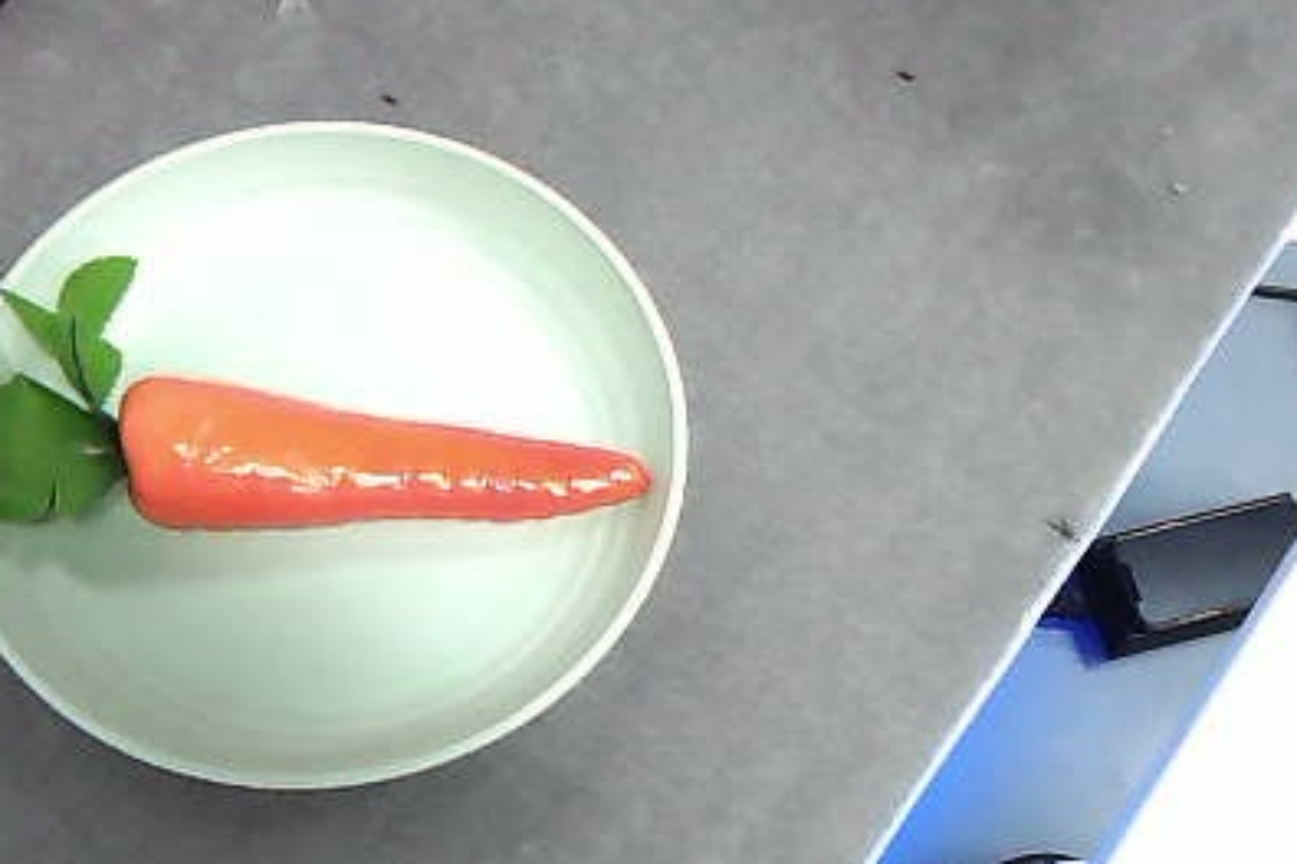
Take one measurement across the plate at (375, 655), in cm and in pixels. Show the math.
Physical size ≈ 19.5 cm
Edges: (311, 126), (311, 786)
Size in the image = 786 − 126 = 660 px
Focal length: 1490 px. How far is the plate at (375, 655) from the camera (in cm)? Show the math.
Distance from the camera = focal length × physical size ÷ size in the image = 1490 × 19.5 ÷ 660 = 44.0 cm
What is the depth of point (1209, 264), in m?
0.47
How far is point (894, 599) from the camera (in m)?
0.43
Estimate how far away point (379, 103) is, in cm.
47.5
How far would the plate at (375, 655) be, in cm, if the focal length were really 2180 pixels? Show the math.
Distance from the camera = focal length × physical size ÷ size in the image = 2180 × 19.5 ÷ 660 = 64.4 cm
